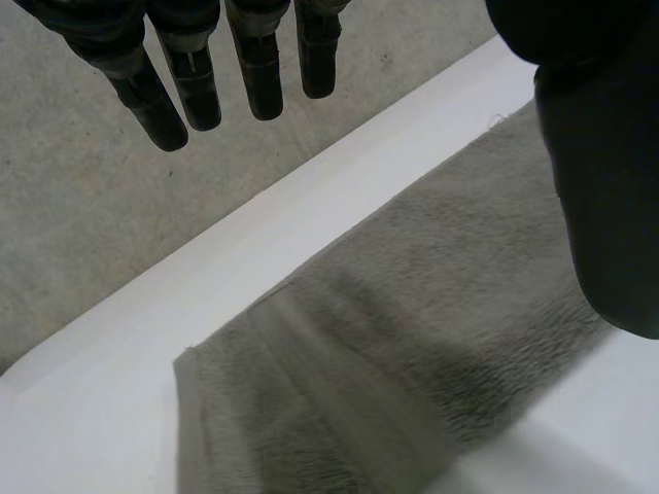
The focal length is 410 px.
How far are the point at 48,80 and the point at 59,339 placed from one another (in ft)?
1.13

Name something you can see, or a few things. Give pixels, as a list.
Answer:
- towel (391,351)

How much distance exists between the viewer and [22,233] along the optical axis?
0.55m

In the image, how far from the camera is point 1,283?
0.55 metres

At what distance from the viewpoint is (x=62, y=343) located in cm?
52.6

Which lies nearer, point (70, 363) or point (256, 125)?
point (70, 363)

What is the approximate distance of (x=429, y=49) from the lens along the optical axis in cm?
75.1

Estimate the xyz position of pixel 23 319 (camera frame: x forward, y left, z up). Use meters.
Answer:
(0.572, 0.439, -0.099)

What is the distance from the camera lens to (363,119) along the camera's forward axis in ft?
2.38

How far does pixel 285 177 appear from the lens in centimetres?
67.6

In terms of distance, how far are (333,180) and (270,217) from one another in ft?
0.31

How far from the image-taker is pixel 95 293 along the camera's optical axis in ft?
1.98

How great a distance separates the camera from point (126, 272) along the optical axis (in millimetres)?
613

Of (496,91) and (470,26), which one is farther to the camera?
(470,26)

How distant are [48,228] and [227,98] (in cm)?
31.6

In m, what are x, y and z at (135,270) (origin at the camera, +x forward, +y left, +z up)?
(0.618, 0.299, -0.030)

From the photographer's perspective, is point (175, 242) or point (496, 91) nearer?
point (496, 91)

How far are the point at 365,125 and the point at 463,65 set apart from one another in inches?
8.38
